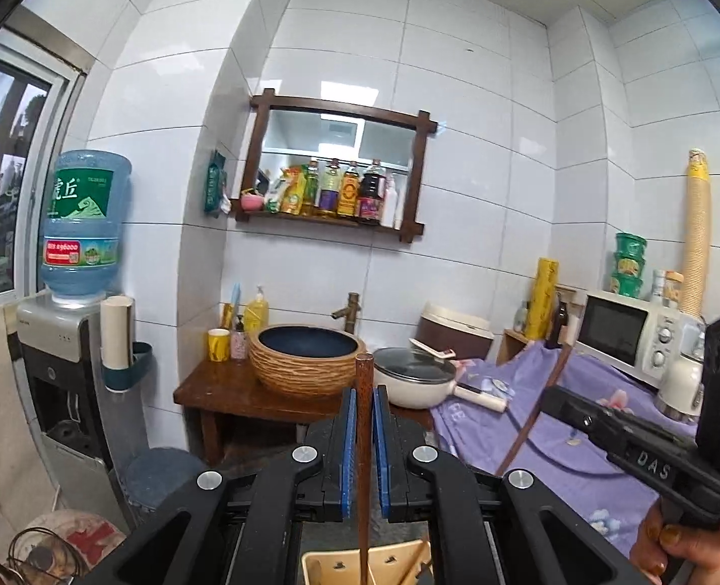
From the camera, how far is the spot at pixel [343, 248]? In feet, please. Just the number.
4.0

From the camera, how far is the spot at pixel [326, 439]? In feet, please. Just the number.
0.3

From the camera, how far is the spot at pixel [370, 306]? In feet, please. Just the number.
4.2

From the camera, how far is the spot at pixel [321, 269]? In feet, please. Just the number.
4.0

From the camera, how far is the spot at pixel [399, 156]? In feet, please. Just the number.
4.0

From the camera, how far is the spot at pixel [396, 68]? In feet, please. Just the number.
3.7

